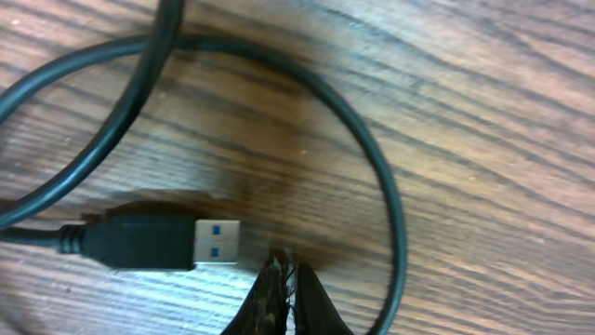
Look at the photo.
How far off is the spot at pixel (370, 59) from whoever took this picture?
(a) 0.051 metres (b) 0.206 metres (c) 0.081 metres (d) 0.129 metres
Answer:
c
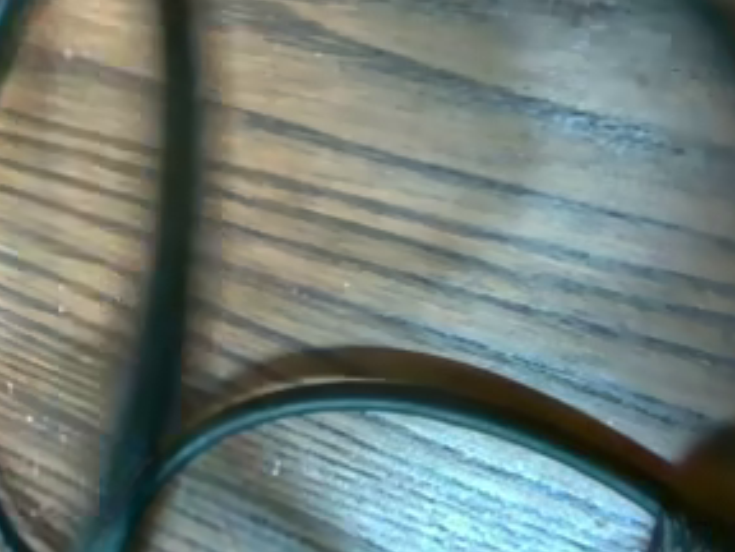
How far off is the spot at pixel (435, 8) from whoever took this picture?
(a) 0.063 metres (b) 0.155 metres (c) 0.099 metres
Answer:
c
